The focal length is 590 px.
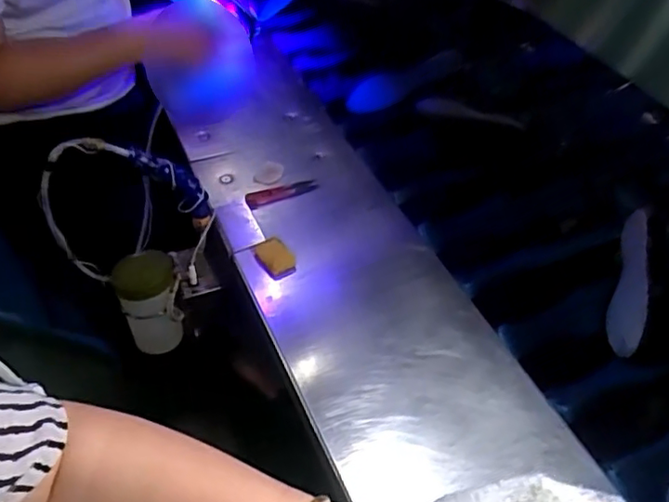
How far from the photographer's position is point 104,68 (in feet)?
2.80

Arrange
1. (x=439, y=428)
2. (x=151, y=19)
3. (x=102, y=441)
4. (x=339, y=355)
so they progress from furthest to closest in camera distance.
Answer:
(x=151, y=19) > (x=339, y=355) > (x=439, y=428) > (x=102, y=441)

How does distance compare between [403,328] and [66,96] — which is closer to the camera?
[403,328]

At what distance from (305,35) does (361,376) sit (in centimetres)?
76.5

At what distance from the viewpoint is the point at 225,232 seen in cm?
75.1

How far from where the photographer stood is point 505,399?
0.61 metres

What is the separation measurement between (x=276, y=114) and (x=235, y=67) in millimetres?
114

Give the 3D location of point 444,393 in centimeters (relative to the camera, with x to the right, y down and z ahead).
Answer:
(11.4, 14.8, 60.9)

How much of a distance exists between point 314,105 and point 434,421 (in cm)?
57.0

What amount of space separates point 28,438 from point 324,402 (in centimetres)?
34.8

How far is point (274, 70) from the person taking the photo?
1030 millimetres

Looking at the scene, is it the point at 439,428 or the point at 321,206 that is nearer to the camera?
the point at 439,428

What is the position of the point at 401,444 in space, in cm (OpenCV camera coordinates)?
(6.6, 18.8, 57.3)

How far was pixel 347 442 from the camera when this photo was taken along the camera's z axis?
1.850 ft

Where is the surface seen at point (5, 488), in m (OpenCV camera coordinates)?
(-0.153, 0.110, 0.273)

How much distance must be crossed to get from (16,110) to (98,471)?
0.75 meters

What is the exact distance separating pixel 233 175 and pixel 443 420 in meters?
0.45

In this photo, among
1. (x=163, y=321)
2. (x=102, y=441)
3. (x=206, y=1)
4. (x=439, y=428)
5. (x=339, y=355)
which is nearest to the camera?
(x=102, y=441)

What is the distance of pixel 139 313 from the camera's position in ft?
2.47

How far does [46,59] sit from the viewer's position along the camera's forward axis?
79.9cm

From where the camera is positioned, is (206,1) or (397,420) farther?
(206,1)

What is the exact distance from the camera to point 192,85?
999 mm

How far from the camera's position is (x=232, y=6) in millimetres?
937
